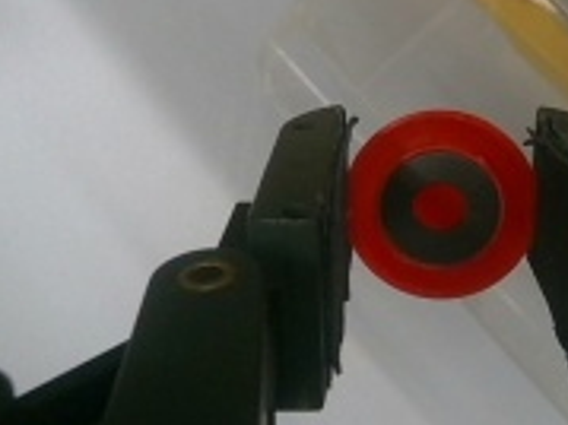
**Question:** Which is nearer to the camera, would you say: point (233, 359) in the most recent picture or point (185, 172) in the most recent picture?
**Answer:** point (233, 359) in the most recent picture

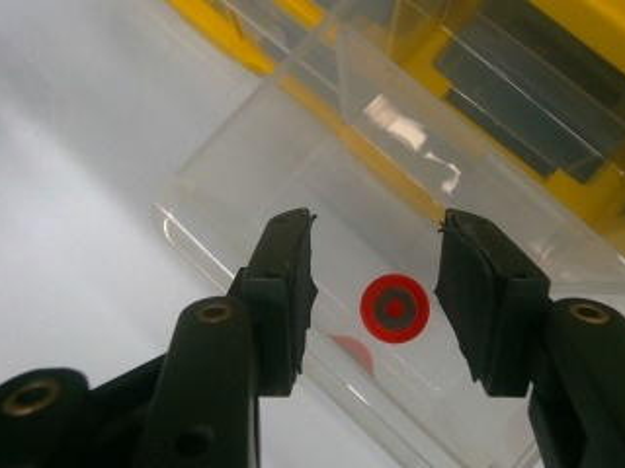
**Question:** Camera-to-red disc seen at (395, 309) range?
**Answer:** 17.6 cm

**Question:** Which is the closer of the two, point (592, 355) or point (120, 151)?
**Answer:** point (592, 355)

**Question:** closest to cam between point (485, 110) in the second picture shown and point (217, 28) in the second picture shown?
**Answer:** point (485, 110) in the second picture shown

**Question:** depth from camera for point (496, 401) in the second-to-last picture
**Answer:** 29.7 cm

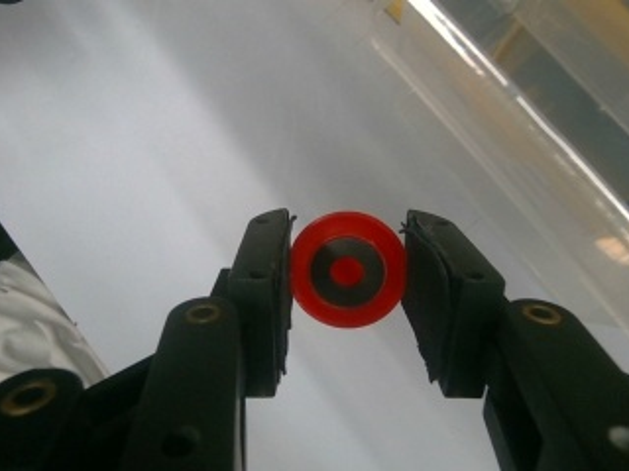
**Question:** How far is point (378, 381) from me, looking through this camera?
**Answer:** 27.3 cm

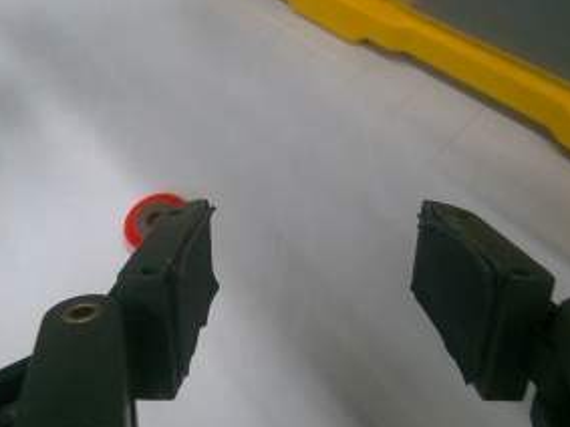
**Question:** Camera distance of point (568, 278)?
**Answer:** 15.9 cm

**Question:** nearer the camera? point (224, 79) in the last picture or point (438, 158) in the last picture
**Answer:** point (438, 158) in the last picture

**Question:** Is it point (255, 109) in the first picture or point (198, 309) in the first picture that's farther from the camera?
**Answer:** point (255, 109) in the first picture

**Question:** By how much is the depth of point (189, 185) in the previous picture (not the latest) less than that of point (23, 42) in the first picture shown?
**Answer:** 5.0 cm

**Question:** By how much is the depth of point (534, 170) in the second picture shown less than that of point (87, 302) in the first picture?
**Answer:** 14.7 cm

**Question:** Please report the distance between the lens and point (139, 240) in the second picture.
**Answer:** 31.6 cm

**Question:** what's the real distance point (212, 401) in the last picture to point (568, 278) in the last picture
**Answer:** 13.6 cm

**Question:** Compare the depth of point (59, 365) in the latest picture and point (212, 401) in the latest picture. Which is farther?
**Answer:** point (212, 401) in the latest picture

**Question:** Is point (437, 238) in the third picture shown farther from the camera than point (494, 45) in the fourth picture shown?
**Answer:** no

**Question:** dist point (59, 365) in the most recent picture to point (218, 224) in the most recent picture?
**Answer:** 13.2 cm

